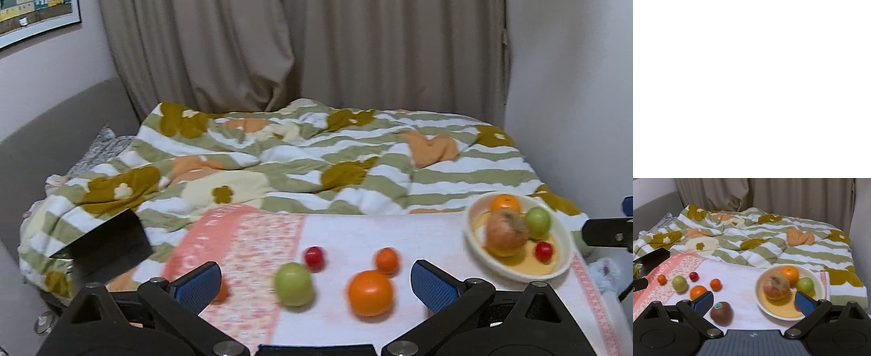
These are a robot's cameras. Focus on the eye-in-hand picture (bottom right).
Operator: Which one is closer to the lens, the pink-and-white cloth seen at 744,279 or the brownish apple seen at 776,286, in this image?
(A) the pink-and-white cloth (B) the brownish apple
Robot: (B)
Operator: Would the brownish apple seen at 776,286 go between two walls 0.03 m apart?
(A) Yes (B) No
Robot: (B)
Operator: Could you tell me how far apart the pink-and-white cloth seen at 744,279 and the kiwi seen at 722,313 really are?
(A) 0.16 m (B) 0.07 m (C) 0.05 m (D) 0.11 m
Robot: (A)
